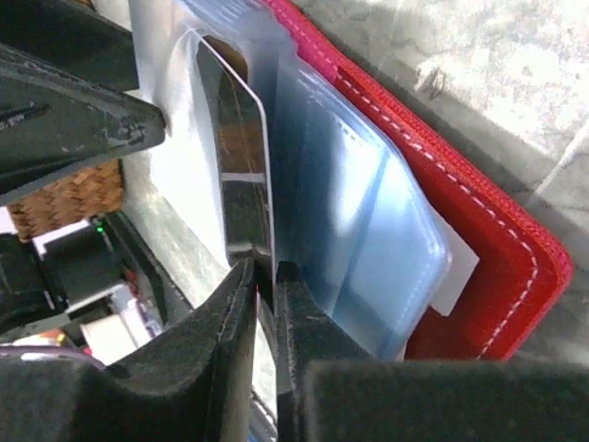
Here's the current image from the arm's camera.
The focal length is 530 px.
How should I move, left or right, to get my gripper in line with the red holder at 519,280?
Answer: Right.
